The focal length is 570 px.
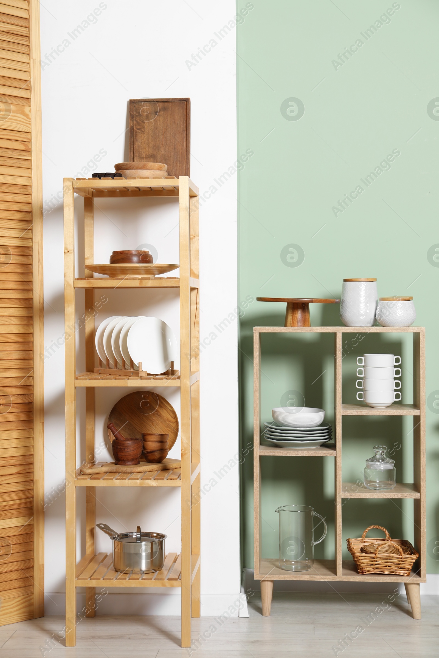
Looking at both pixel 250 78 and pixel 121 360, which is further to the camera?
pixel 250 78

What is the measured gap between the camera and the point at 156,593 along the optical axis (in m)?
2.34

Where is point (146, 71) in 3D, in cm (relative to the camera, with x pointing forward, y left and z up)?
(235, 30, 105)

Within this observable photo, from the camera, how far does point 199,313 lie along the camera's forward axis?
92.1 inches

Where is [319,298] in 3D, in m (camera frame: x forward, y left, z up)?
(2.33, -0.40, 0.12)

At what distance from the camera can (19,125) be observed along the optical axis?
228 centimetres

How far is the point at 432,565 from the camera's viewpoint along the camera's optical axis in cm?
248

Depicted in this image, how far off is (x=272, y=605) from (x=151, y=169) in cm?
182

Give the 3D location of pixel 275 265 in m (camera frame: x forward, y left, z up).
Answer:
(2.55, -0.25, 0.28)

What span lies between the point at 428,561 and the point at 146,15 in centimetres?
258

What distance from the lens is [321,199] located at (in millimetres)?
2541

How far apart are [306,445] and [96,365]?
2.97ft

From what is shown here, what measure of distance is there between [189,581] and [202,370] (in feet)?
2.58

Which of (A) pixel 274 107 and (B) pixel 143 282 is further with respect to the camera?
(A) pixel 274 107

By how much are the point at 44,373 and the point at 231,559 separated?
1074mm

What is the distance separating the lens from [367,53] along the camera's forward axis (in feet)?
8.24

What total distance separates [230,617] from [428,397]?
1.24 m

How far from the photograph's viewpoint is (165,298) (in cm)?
236

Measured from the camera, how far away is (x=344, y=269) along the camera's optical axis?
2537 millimetres

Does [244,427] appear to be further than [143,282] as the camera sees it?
Yes

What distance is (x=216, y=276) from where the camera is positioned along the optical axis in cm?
234
